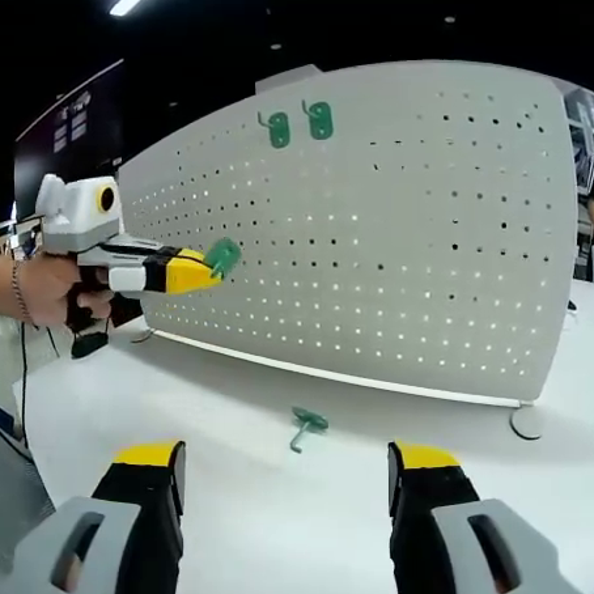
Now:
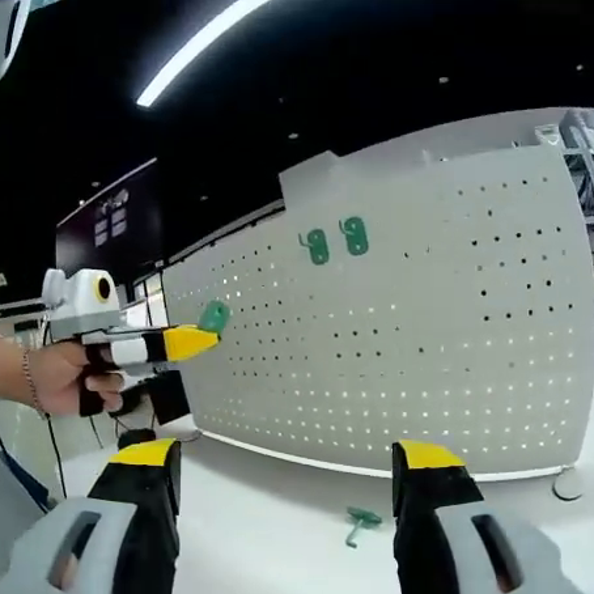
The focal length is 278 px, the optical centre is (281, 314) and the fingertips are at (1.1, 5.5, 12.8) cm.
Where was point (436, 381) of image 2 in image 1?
[394, 298]
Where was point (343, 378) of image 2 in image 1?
[295, 280]
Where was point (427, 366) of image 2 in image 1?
[385, 284]
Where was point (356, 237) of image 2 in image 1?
[321, 121]
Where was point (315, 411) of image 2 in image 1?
[267, 320]
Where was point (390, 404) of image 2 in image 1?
[344, 318]
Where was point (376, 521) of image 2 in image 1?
[322, 425]
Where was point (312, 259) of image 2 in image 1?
[271, 142]
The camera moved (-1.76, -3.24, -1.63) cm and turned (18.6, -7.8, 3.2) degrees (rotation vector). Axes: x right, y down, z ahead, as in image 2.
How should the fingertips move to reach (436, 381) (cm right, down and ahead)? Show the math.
Match in image 1: (394, 298)
Lens distortion: too large to triangulate
Depth ≈ 26.7 cm
Right of the camera ≈ 17.1 cm
Down from the camera ≈ 7.4 cm
From the fingertips = (right, down, depth) - fingertips = (17.1, 7.4, 26.7) - (1.1, 5.5, 12.8) = (16.0, 1.9, 13.9) cm
Between the fingers? no
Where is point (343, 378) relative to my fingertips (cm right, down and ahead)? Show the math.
Match in image 1: (295, 280)
Lens distortion: too large to triangulate
Depth ≈ 34.0 cm
Right of the camera ≈ 7.8 cm
Down from the camera ≈ 8.2 cm
From the fingertips = (right, down, depth) - fingertips = (7.8, 8.2, 34.0) - (1.1, 5.5, 12.8) = (6.7, 2.7, 21.2) cm
Between the fingers? no
